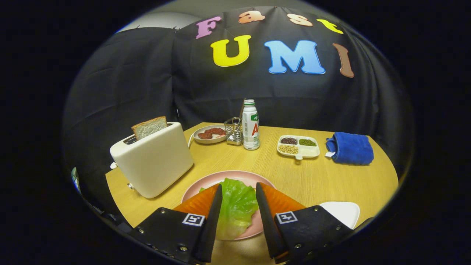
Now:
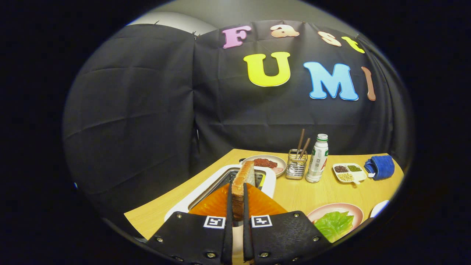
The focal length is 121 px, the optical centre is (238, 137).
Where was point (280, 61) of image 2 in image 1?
[241, 43]
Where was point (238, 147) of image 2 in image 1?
[207, 121]
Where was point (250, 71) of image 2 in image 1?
[215, 55]
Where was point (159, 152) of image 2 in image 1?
hidden
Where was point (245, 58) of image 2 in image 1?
[212, 44]
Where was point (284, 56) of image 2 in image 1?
[246, 38]
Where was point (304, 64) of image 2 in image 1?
[265, 43]
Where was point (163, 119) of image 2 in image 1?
[146, 102]
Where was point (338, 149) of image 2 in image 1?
[301, 123]
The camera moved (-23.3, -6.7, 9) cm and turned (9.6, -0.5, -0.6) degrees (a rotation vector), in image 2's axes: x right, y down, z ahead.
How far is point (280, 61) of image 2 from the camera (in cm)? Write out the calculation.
Match in image 1: (241, 43)
Lens distortion: too large to triangulate
Estimated depth ≈ 59.9 cm
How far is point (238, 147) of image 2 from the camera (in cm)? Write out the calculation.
Match in image 1: (207, 121)
Lens distortion: small
With the camera's turn undone = (207, 121) rotated by (-9.6, 0.5, 0.6) degrees = (208, 141)
Disparity in x = 208 - 238 = -30 px
Pixels from centre = 208 - 238 = -30 px
Depth = (focal length × move right - pixels from centre × move ahead) / disparity = (121 × (-23.3) - (-30) × 9) / (-30) = (-2819.3 - (-270)) / (-30) = -2549.3 / (-30) = 85.0 cm
